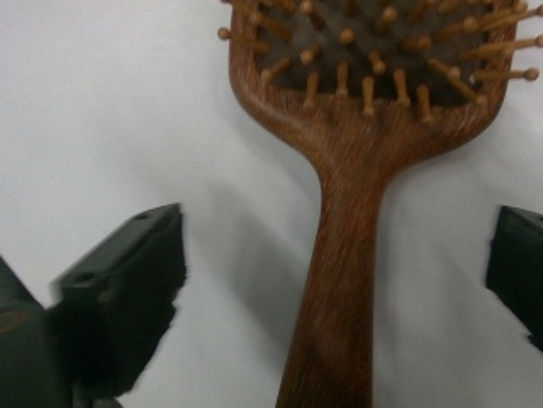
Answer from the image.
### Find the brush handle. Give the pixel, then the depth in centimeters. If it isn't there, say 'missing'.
column 347, row 289, 10.3 centimetres

